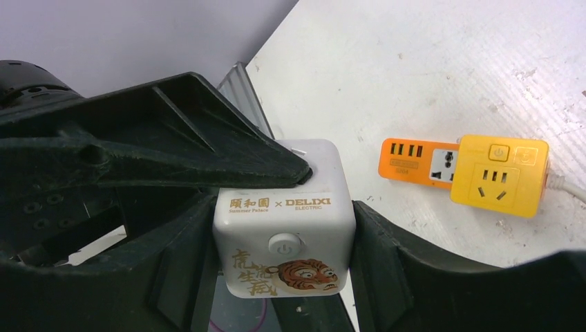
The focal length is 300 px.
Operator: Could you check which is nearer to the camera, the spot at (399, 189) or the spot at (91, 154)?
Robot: The spot at (91, 154), it seems.
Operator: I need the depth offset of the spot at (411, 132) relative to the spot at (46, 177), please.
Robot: Roughly 10.8 inches.
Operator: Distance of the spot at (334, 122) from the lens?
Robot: 17.9 inches.
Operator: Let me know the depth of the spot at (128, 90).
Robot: Around 4.9 inches.
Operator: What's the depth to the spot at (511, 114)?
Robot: Estimated at 12.1 inches.
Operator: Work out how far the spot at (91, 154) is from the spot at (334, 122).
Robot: 15.0 inches
